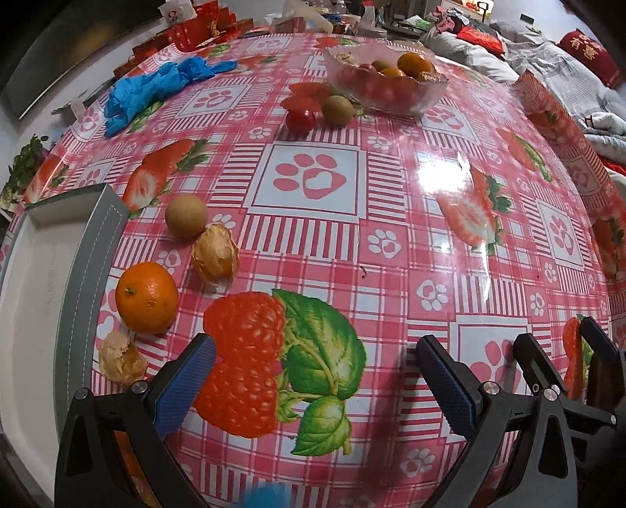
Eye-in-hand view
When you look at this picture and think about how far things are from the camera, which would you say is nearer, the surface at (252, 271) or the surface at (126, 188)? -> The surface at (252, 271).
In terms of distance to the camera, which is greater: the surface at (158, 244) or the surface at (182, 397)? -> The surface at (158, 244).
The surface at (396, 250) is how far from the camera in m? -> Approx. 0.13 meters.
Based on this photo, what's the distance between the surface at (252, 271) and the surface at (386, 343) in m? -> Approx. 0.08 meters.
